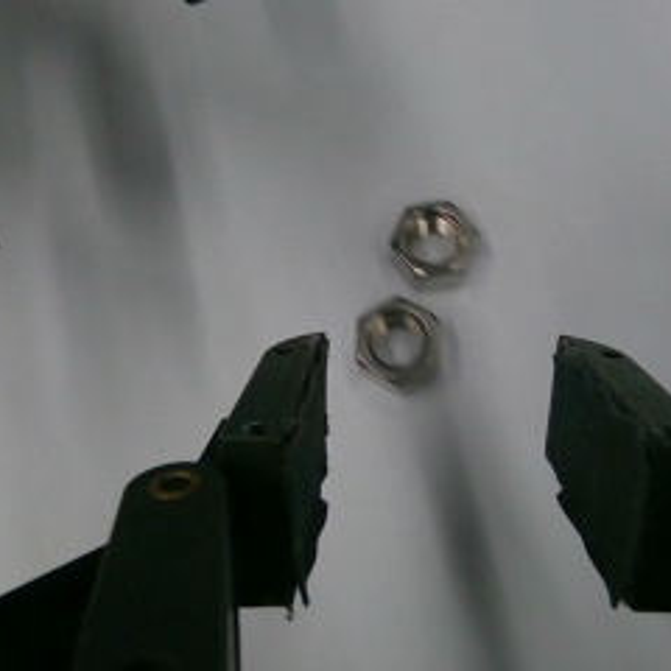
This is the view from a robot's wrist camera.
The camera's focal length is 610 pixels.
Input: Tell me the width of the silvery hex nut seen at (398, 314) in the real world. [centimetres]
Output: 2.1 centimeters
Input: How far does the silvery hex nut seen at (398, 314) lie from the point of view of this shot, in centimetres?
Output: 16.6 centimeters
